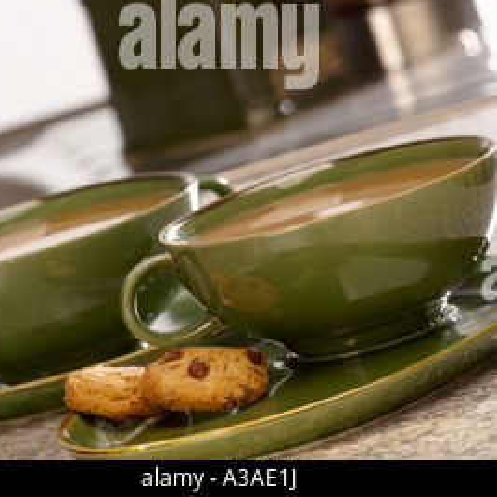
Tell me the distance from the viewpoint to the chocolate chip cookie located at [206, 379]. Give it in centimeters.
83.4 cm
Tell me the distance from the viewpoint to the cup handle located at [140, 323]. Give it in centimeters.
86.5 cm
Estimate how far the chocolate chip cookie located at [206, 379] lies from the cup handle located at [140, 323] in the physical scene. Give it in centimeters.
4.3 cm
